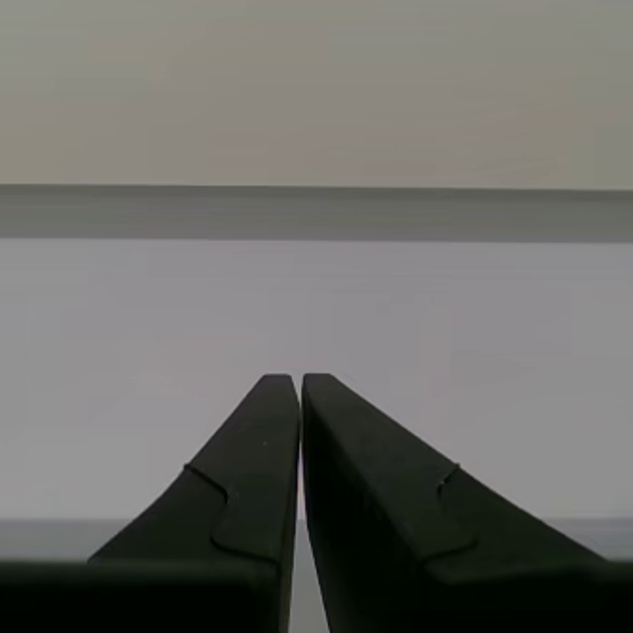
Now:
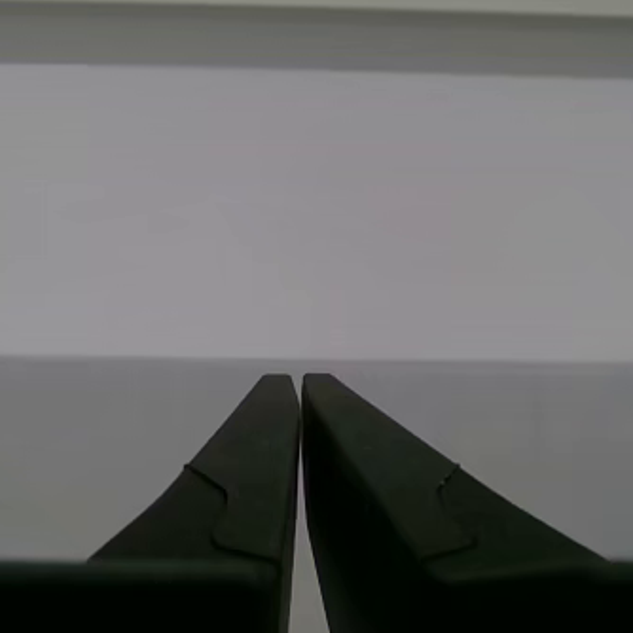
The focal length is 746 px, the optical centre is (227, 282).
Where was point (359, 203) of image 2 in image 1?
[357, 361]
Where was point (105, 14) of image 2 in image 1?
[113, 191]
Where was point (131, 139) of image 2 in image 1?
[137, 303]
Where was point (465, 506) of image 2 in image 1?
on the gripper
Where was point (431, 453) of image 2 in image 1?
on the gripper
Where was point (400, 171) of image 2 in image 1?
[395, 330]
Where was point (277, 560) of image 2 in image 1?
on the gripper
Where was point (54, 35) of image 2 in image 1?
[65, 209]
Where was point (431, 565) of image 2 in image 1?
on the gripper
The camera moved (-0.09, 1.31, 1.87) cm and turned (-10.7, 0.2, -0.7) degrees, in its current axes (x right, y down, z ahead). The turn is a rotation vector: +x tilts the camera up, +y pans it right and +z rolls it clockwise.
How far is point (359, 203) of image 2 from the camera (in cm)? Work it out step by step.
Match in image 1: (357, 361)
Lens distortion: small
Without the rotation = (357, 361) rotated by (10.7, -0.2, 0.7) degrees = (354, 223)
Disparity in y = 223 - 203 = 20 px
Pixels from centre = 223 - 282 = -59 px
Depth = (focal length * move down - pixels from centre * move ahead) / disparity = (746 * 1.31 - (-59) * 1.87) / 20 = (977.26 - (-110.33)) / 20 = 1087.59 / 20 = 54.4 cm
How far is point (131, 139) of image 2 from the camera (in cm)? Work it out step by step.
Match in image 1: (137, 303)
Lens distortion: small
Without the rotation = (137, 303) rotated by (10.7, -0.2, 0.7) degrees = (134, 162)
Disparity in y = 162 - 139 = 23 px
Pixels from centre = 162 - 282 = -120 px
Depth = (focal length * move down - pixels from centre * move ahead) / disparity = (746 * 1.31 - (-120) * 1.87) / 23 = (977.26 - (-224.4)) / 23 = 1201.66 / 23 = 52.2 cm
